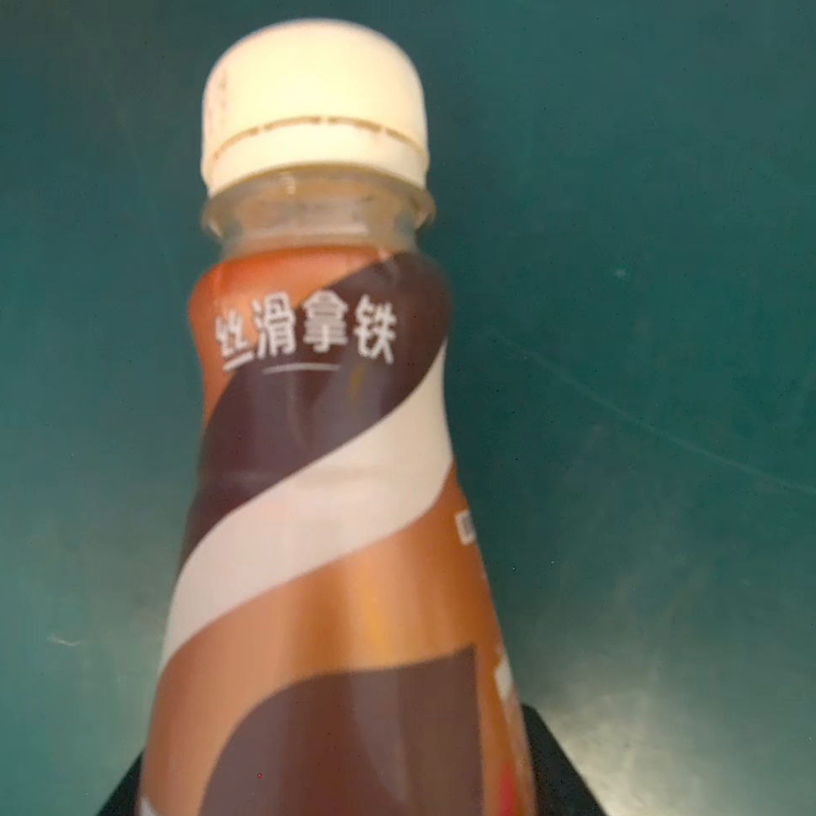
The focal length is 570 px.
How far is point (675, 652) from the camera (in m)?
0.104
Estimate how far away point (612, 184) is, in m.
0.100
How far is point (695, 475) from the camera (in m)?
0.101
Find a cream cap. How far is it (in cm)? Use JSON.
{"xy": [312, 96], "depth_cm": 7.2}
